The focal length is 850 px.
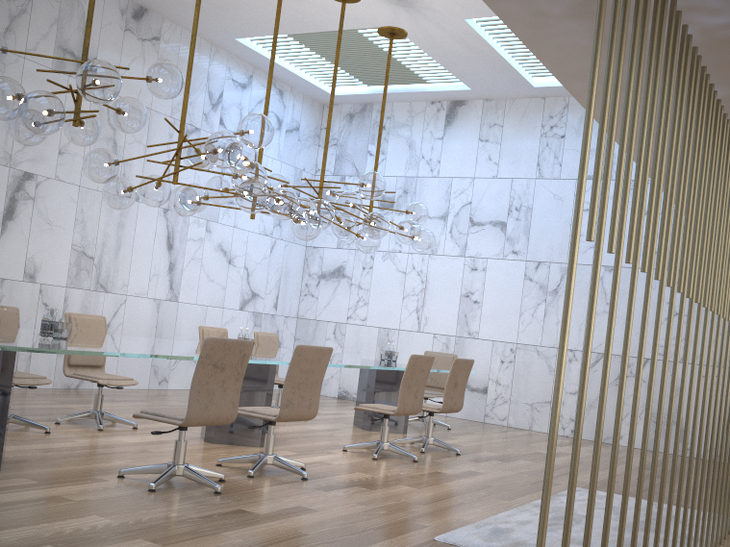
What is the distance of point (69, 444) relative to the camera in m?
6.58

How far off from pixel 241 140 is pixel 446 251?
7038 mm

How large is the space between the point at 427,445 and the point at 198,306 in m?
5.06

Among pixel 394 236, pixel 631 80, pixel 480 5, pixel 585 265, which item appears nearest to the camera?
pixel 631 80

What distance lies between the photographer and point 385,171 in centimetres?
1422

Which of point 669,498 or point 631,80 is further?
point 669,498

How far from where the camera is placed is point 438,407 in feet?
28.9

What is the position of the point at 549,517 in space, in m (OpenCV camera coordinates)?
(1.27, 1.69, 5.82)

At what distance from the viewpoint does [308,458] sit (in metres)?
7.33

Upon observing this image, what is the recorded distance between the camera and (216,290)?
506 inches

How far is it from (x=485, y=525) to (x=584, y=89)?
8.91ft

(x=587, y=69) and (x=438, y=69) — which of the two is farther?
(x=438, y=69)

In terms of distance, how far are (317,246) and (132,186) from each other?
298 inches

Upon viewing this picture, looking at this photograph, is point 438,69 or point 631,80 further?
point 438,69

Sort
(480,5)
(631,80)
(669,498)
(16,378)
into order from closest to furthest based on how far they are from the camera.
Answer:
(631,80) < (669,498) < (16,378) < (480,5)

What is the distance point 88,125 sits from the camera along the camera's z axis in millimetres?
6590

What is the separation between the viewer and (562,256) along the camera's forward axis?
12541 millimetres

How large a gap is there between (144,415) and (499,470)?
3774 mm

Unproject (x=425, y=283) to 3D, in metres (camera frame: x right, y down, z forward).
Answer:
(0.97, 0.16, 13.60)

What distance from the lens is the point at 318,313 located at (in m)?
14.5

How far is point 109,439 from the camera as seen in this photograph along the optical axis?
7.04 metres

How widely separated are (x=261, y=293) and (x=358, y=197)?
5.16 metres

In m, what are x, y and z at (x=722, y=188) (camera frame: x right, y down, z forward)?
(1.84, -0.43, 4.38)
